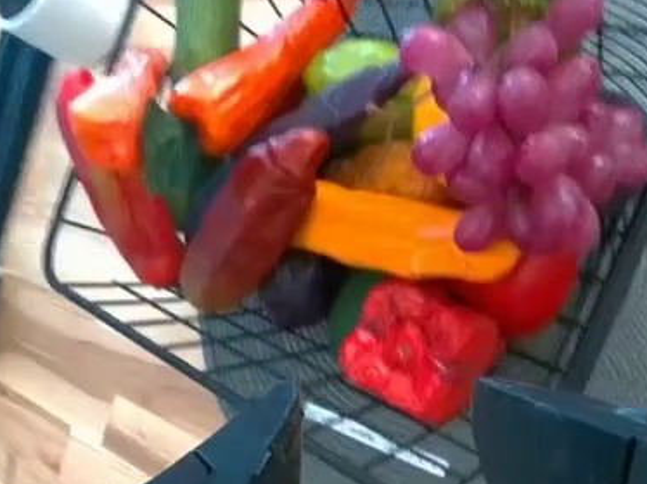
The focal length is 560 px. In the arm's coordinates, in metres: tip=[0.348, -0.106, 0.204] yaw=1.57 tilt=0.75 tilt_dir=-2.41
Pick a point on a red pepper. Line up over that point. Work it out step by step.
Red pepper: pixel (422, 348)
Spot straight below the gripper: (578, 403)
Gap right in the image ~ -0.050 m
Gap up in the image ~ 0.024 m
Image right, in the arm's axes = (cos(yaw), sin(yaw)) = (cos(1.57), sin(1.57)) = (0.001, 1.000)
Image up, in the arm's axes = (-sin(yaw), cos(yaw)) = (-1.000, 0.001)
Move = gap right * image right + gap up * image up = -0.050 * (0.001, 1.000) + 0.024 * (-1.000, 0.001) = (-0.024, -0.050) m
Target = tip + move = (0.348, -0.106) + (-0.024, -0.050) = (0.324, -0.156) m
Length of the move = sqrt((-0.024)**2 + (-0.050)**2) = 0.055 m
Lined up to begin with (within 0.02 m)? 0.055 >= 0.02, so no
